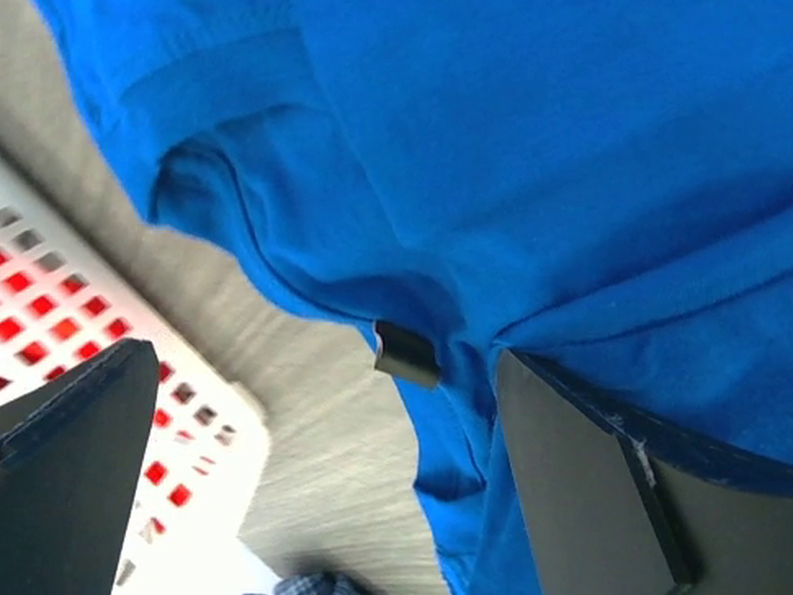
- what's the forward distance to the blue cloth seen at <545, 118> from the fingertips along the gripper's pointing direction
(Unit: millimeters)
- About 8mm
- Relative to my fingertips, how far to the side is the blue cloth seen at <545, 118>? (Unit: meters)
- 0.038m to the right
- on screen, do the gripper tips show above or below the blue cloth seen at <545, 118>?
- Below
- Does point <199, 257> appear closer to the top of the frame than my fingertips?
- Yes
